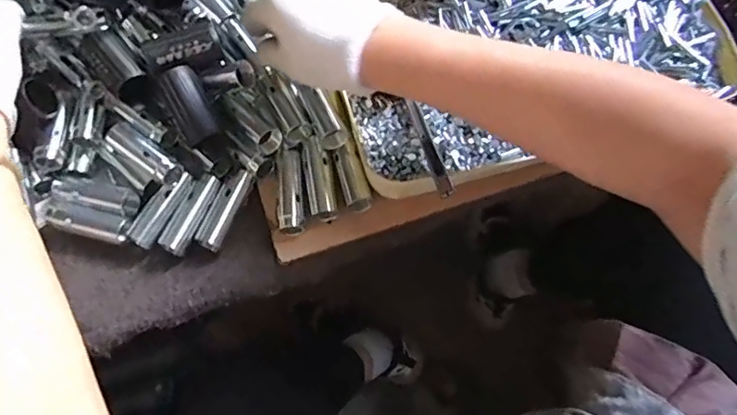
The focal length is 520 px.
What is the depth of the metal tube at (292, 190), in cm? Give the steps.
Endpoints: (286, 147), (292, 234)
True size ≈ 7.3 cm
Size in the image = sqrt((292 - 286)^2 + (234 - 147)^2) = 87 px
Distance from the camera = focal length * true size / size in the image = 520 * 7.3 / 87 = 43.6 cm
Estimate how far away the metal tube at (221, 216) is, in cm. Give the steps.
Endpoints: (246, 170), (204, 248)
True size ≈ 7.4 cm
Size in the image = sqrt((246 - 204)^2 + (248 - 170)^2) = 89 px
Distance from the camera = focal length * true size / size in the image = 520 * 7.4 / 89 = 43.2 cm
